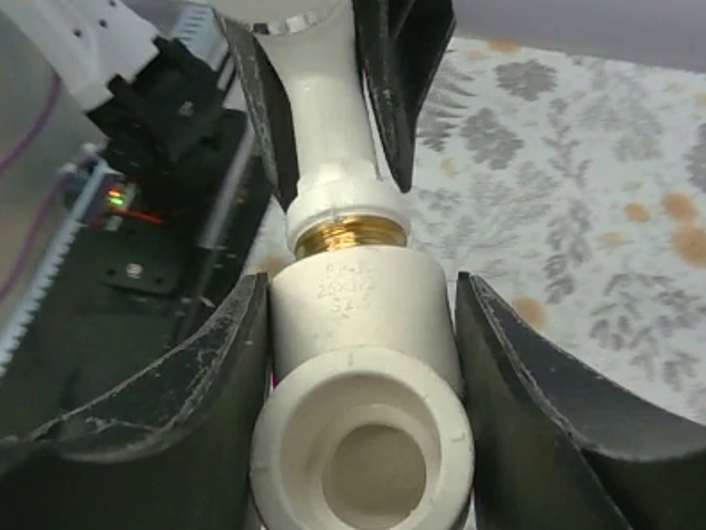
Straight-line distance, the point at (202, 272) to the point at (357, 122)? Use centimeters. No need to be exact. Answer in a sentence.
Measured in 3D, the distance from the point at (202, 272) to the point at (357, 122) is 44 cm.
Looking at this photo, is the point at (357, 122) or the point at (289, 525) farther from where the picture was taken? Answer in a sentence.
Of the point at (357, 122) and the point at (289, 525), the one farther from the camera is the point at (357, 122).
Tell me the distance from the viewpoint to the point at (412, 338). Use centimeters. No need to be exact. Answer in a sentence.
From the viewpoint of this photo, the point at (412, 338) is 13 cm away.
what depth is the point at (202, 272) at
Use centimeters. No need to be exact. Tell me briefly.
The point at (202, 272) is at a depth of 57 cm.
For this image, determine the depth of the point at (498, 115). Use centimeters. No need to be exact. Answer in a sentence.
Along the camera's viewing axis, the point at (498, 115) is 65 cm out.
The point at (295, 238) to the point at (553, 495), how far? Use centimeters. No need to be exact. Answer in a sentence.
distance from the point at (295, 238) to the point at (553, 495) is roughly 9 cm
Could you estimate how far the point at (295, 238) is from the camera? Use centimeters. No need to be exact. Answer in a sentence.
From the viewpoint of this photo, the point at (295, 238) is 15 cm away.
